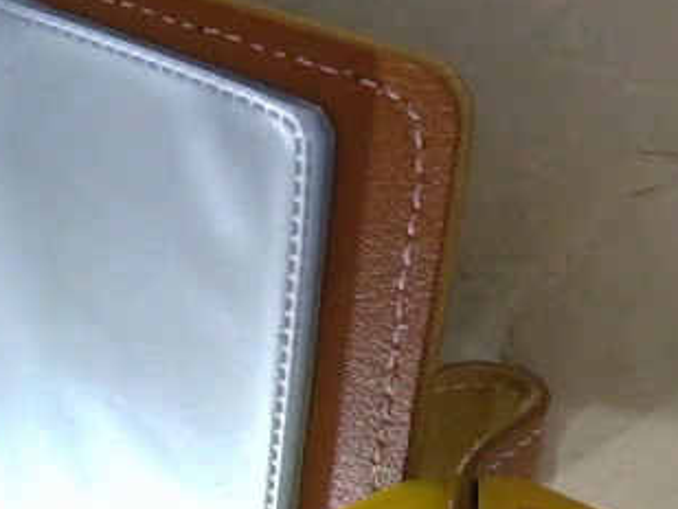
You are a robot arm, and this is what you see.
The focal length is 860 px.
- Point <312, 507> from point <481, 194>, distance? Report lengths in cm.
- approximately 4.1 cm
- Measure point <66, 229> to point <106, 266>, straight line. Report lengths in cm.
- approximately 0.7 cm
- Point <66, 229> or point <637, 53>, farther from camera?
- point <66, 229>
- Camera distance of point <312, 507>? Report lengths in cm.
- approximately 10.0 cm
